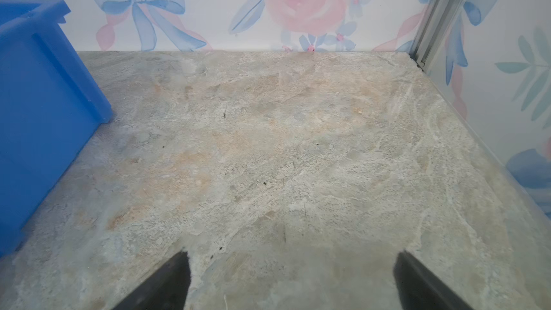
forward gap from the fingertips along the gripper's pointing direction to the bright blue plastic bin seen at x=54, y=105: 136 millimeters
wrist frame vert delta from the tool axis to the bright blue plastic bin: up: 22 millimeters
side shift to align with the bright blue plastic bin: left: 223 millimeters
